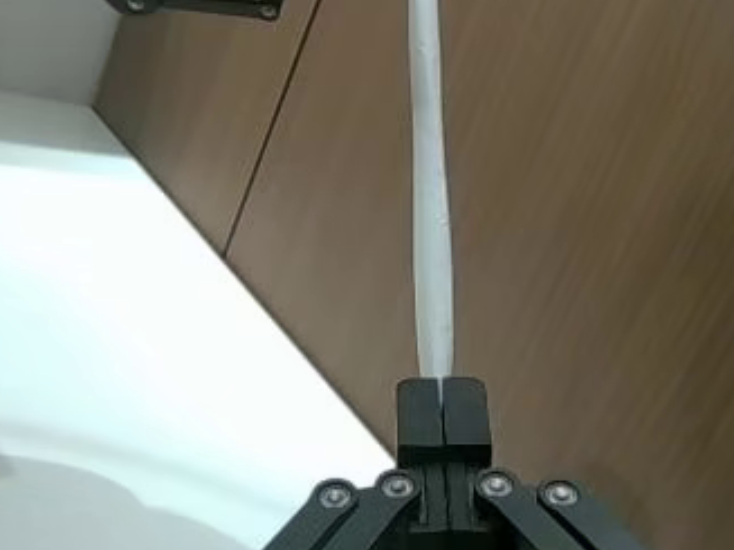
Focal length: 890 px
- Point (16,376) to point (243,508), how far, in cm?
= 16
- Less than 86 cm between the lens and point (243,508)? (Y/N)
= Y.
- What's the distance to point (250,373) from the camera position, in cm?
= 64
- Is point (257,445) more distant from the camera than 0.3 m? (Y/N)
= Y.
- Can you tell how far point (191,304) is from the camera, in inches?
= 27
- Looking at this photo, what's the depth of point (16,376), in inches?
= 21
